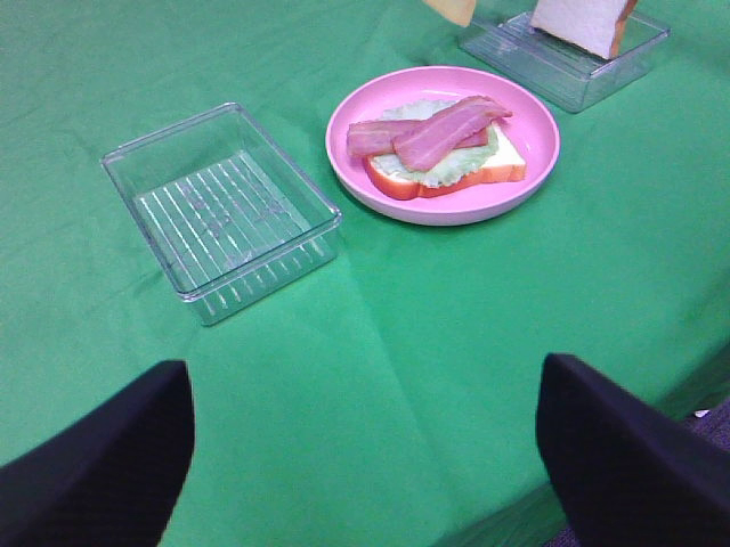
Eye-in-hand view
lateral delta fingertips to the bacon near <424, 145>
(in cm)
6.1 to the right
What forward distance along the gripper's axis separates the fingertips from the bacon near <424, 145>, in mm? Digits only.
394
